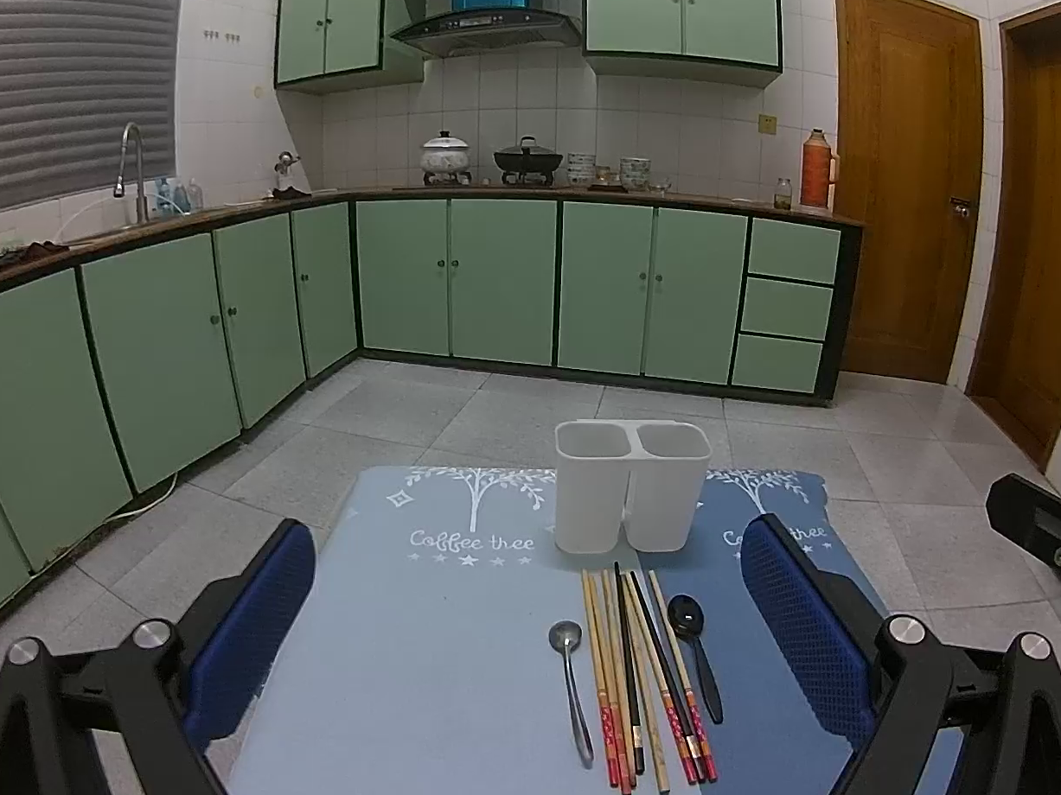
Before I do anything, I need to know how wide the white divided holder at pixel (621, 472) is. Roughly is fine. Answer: From the image, the width of the white divided holder at pixel (621, 472) is estimated at 14 centimeters.
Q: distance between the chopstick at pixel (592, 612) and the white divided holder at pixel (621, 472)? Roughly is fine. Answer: The segment joining the chopstick at pixel (592, 612) and the white divided holder at pixel (621, 472) has a length of 14 centimeters.
